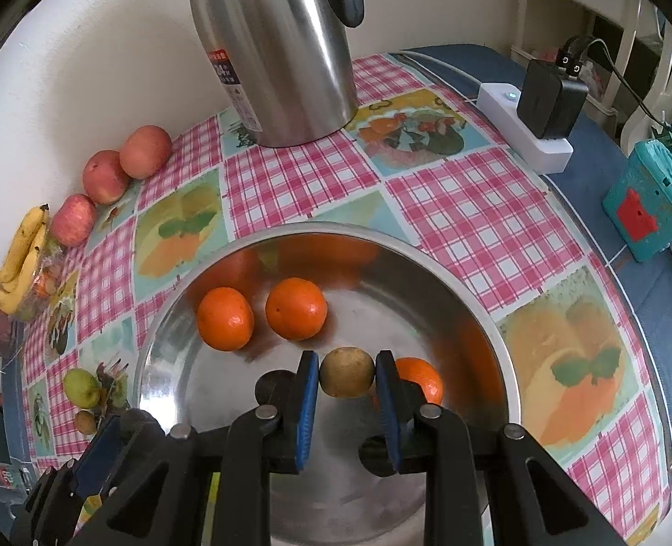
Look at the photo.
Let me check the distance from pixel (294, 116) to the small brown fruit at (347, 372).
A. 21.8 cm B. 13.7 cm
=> A.
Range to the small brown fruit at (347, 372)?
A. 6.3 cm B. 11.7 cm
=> B.
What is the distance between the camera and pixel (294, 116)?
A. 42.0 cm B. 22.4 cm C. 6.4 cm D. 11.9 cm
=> B.
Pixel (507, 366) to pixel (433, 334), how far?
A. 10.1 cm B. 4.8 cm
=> B.
